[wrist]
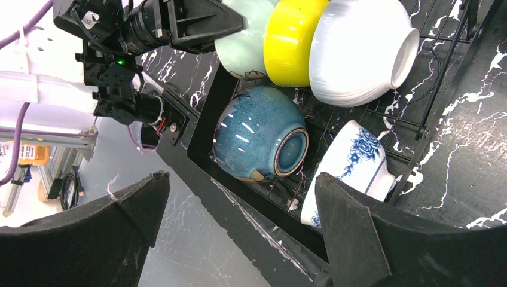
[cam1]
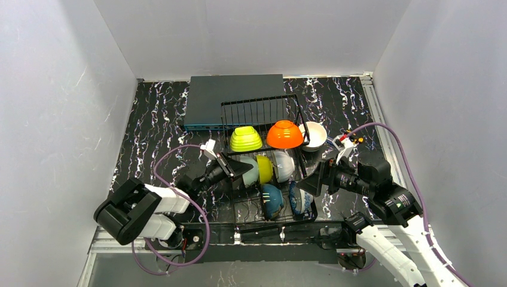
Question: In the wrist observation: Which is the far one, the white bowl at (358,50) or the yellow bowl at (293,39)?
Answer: The yellow bowl.

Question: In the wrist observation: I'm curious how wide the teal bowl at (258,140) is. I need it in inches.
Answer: The teal bowl at (258,140): about 4 inches.

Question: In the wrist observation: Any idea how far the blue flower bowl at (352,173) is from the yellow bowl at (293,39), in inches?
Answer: Around 6 inches.

